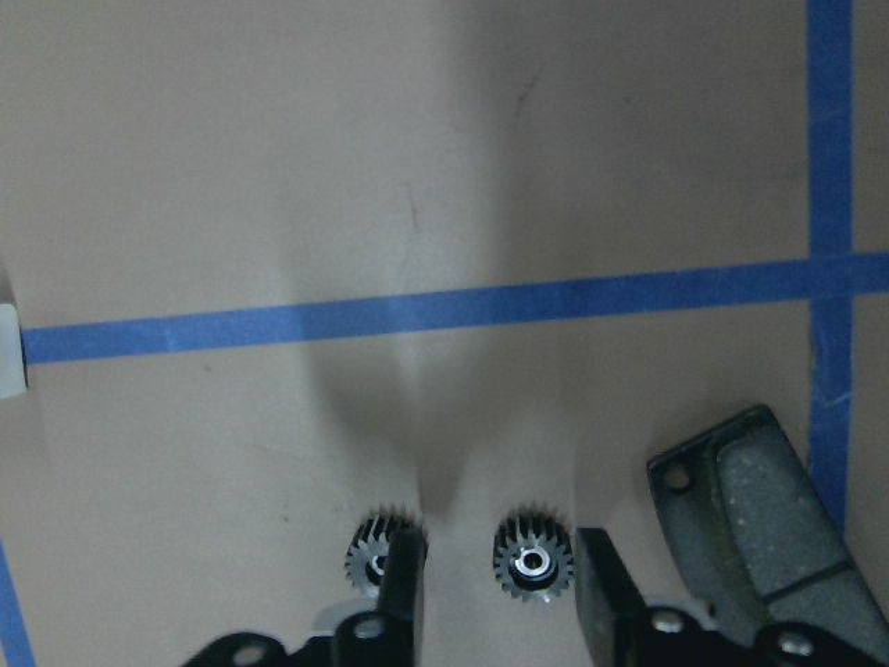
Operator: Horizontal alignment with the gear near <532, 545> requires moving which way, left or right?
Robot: right
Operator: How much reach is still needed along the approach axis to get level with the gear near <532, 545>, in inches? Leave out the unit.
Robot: 0.6
